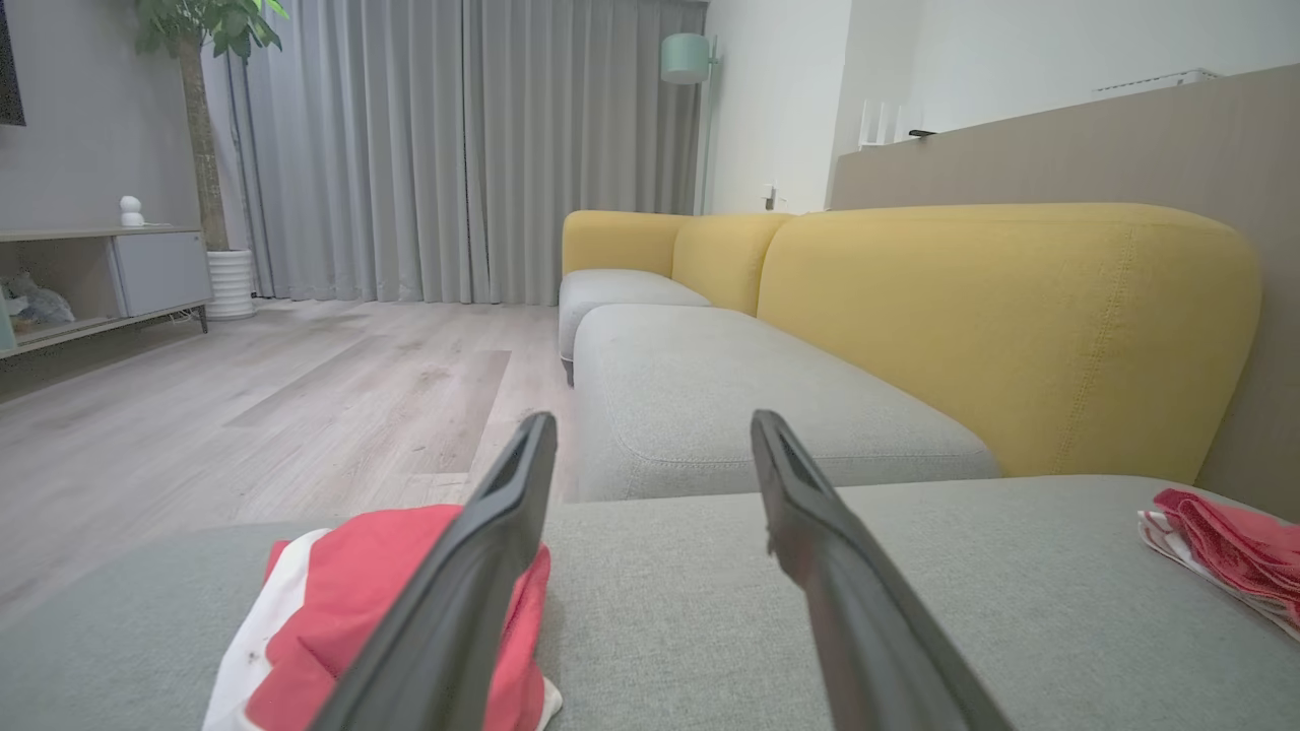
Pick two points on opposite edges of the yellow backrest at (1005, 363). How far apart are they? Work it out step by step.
Physical size: about 41.6 cm
Endpoints: (1002, 467), (1012, 205)
Apparent size = sqrt((1012 - 1002)^2 + (467 - 205)^2) = 262 px
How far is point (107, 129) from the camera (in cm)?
197.6
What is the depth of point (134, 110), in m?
2.118
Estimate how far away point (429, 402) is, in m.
1.593
